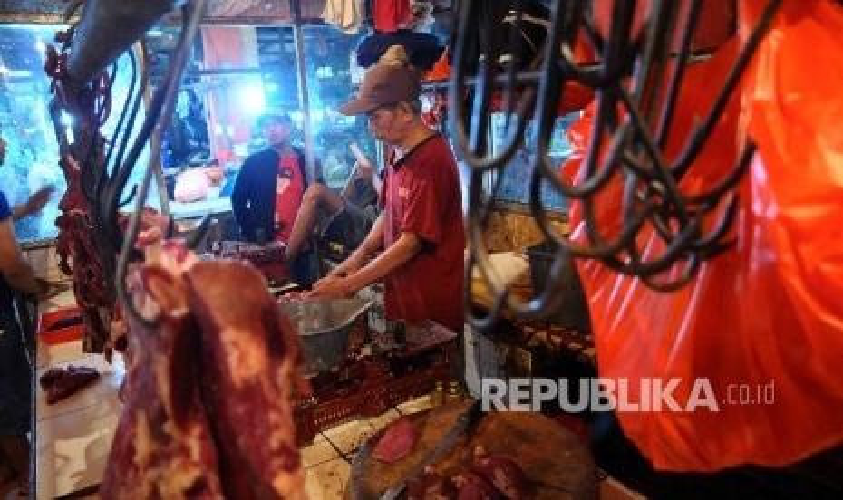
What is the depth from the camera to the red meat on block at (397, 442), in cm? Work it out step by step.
Opposite edges: (408, 417), (380, 461)
Real size across the view ≈ 20.4 cm
Size in pixels = √((408 − 380)² + (461 − 417)²) = 52 px
Focal length ≈ 580 px
Depth = focal length × real size ÷ size in pixels = 580 × 20.4 ÷ 52 = 227.5 cm
